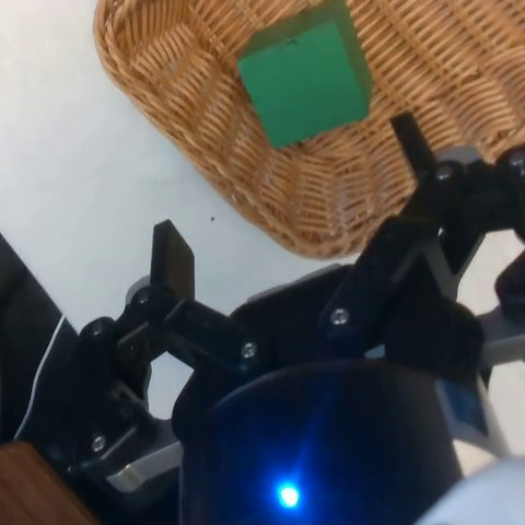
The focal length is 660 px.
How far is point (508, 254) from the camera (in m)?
0.42
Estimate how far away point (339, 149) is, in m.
0.39
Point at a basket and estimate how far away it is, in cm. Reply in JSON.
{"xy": [445, 59], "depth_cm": 34.8}
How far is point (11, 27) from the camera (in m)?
0.42
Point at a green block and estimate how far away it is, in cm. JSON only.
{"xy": [302, 66], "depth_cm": 31.5}
